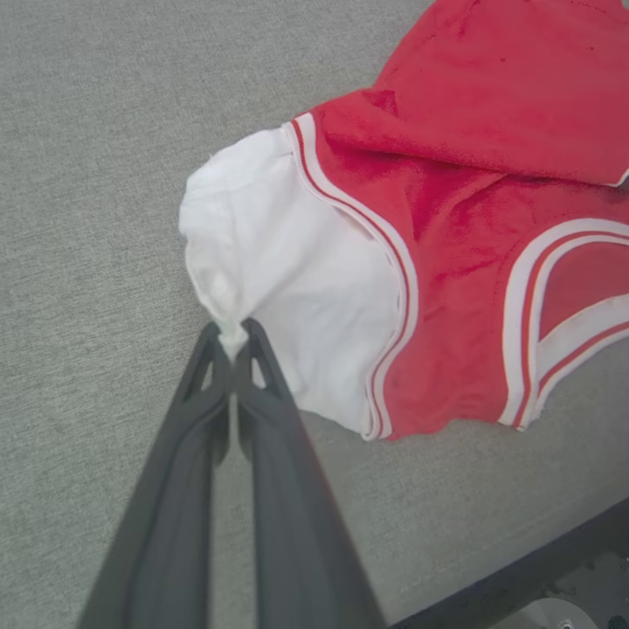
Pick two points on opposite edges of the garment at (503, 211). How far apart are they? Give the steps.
True size ≈ 20.6 cm
Opposite edges: (394, 52), (599, 349)
Apparent size = sqrt((599 - 394)^2 + (349 - 52)^2) = 361 px
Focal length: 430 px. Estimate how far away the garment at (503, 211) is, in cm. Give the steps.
Depth = focal length * true size / apparent size = 430 * 20.6 / 361 = 24.5 cm
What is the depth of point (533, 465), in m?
0.209
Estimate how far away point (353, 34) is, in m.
0.274
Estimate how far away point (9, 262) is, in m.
0.199
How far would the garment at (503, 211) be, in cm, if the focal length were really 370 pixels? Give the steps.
Depth = focal length * true size / apparent size = 370 * 20.6 / 361 = 21.1 cm
